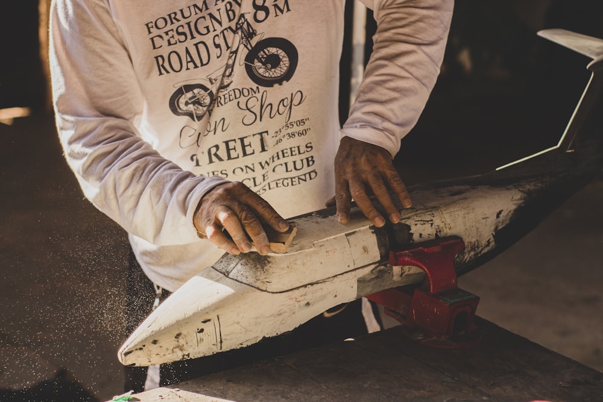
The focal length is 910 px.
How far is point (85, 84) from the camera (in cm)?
147.5
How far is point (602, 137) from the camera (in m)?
1.731
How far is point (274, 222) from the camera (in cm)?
137.7
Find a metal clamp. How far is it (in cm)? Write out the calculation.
Position in the image: (433, 298)
Endpoints: (415, 244), (450, 348)
Apparent span = sqrt((450 - 415)**2 + (348 - 244)**2) = 110 px
Real span ~ 18.0 cm
Distance from the camera = focal length * real span / apparent span = 910 * 18.0 / 110 = 148.9 cm
